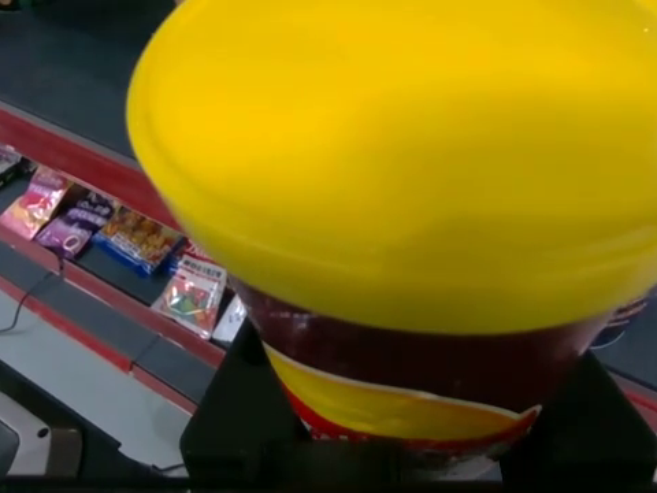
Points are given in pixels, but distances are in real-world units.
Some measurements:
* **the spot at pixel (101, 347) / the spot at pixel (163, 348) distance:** 18.2 cm
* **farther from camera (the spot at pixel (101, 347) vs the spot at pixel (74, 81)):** The spot at pixel (101, 347)
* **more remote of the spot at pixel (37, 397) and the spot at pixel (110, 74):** The spot at pixel (110, 74)
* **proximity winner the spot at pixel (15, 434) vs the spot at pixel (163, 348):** The spot at pixel (15, 434)
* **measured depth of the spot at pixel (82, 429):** 38.0 cm
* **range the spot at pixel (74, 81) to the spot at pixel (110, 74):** 3.8 cm
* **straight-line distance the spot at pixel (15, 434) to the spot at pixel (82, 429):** 4.5 cm
